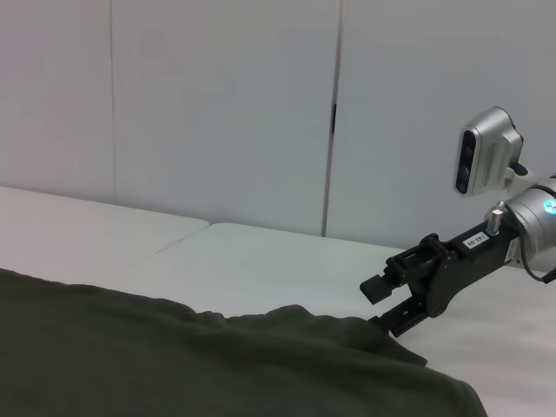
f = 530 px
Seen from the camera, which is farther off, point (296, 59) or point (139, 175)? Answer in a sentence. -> Point (139, 175) is the farther one.
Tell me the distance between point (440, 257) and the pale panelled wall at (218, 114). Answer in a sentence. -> They're about 49.3 centimetres apart.
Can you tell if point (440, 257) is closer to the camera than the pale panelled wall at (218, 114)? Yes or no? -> Yes
